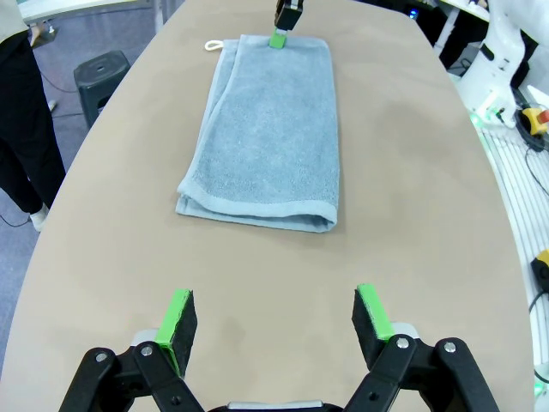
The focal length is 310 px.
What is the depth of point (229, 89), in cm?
42.2
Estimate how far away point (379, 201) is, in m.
0.34
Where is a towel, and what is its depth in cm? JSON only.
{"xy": [263, 169], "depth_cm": 35.1}
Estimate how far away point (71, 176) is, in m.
0.32
